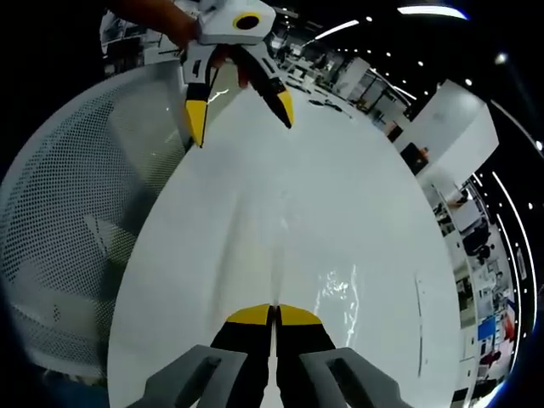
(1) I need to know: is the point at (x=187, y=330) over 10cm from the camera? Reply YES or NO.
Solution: YES
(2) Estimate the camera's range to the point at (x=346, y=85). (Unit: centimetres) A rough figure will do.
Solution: Close to 425cm.
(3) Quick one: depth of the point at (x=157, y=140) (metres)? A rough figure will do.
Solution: About 0.22m from the camera.
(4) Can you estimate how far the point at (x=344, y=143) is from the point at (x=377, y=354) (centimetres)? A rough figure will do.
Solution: I'd say 64cm.
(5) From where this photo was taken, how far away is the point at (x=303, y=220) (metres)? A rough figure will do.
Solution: It's roughly 0.28m from the lens.
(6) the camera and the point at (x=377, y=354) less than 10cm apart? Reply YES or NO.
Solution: NO
